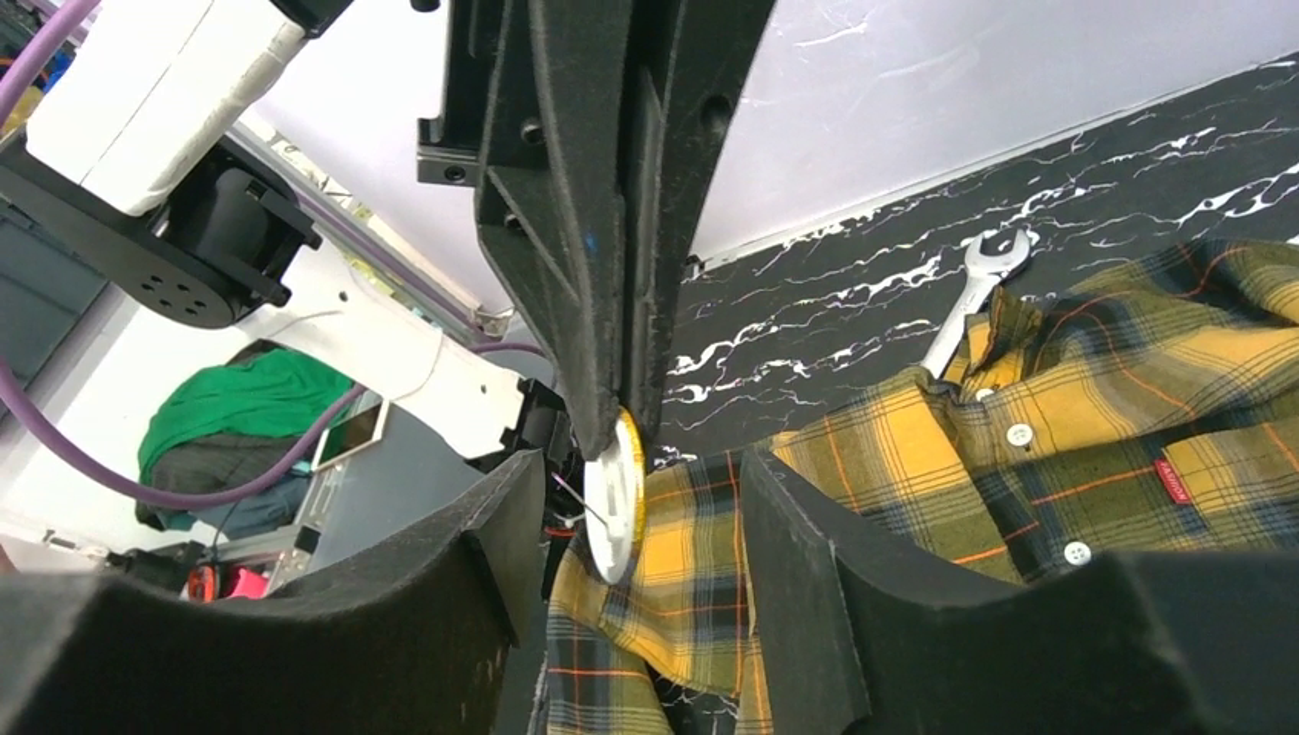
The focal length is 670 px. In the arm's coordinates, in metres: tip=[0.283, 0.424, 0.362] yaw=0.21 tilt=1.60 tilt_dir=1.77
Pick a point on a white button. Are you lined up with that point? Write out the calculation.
White button: pixel (1020, 432)
Where the gripper would land, going straight down: (620, 457)
Error right in the image ≈ 0.094 m
Error up in the image ≈ 0.121 m
Image right, in the arm's axes = (cos(yaw), sin(yaw)) = (cos(0.21), sin(0.21)) = (0.978, 0.208)
Image up, in the arm's axes = (-sin(yaw), cos(yaw)) = (-0.208, 0.978)
Move = error right × image right + error up × image up = 0.094 × (0.978, 0.208) + 0.121 × (-0.208, 0.978) = (0.067, 0.138) m
Goal = tip + move = (0.283, 0.424) + (0.067, 0.138) = (0.350, 0.562) m
Distance to move = √(0.067² + 0.138²) = 0.153 m
Lined up (within 0.02 m)? 0.153 ≥ 0.02, so no
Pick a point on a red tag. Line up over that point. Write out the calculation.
Red tag: pixel (1175, 486)
Where the gripper would land, going straight down: (620, 457)
Error right in the image ≈ 0.154 m
Error up in the image ≈ 0.092 m, after correcting for the viewing angle (in raw pixels, the point is below the landing spot)
Image right, in the arm's axes = (cos(yaw), sin(yaw)) = (cos(0.21), sin(0.21)) = (0.978, 0.208)
Image up, in the arm's axes = (-sin(yaw), cos(yaw)) = (-0.208, 0.978)
Move = error right × image right + error up × image up = 0.154 × (0.978, 0.208) + 0.092 × (-0.208, 0.978) = (0.131, 0.122) m
Goal = tip + move = (0.283, 0.424) + (0.131, 0.122) = (0.414, 0.546) m
Distance to move = √(0.131² + 0.122²) = 0.179 m
Lined up before moving (within 0.02 m)? 0.179 ≥ 0.02, so no
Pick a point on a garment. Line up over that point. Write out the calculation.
Garment: pixel (1138, 375)
Where the gripper would land, going straight down: (620, 457)
Error right in the image ≈ 0.161 m
Error up in the image ≈ 0.148 m
Image right, in the arm's axes = (cos(yaw), sin(yaw)) = (cos(0.21), sin(0.21)) = (0.978, 0.208)
Image up, in the arm's axes = (-sin(yaw), cos(yaw)) = (-0.208, 0.978)
Move = error right × image right + error up × image up = 0.161 × (0.978, 0.208) + 0.148 × (-0.208, 0.978) = (0.127, 0.178) m
Goal = tip + move = (0.283, 0.424) + (0.127, 0.178) = (0.410, 0.602) m
Distance to move = √(0.127² + 0.178²) = 0.219 m
Lined up before moving (within 0.02 m)? 0.219 ≥ 0.02, so no
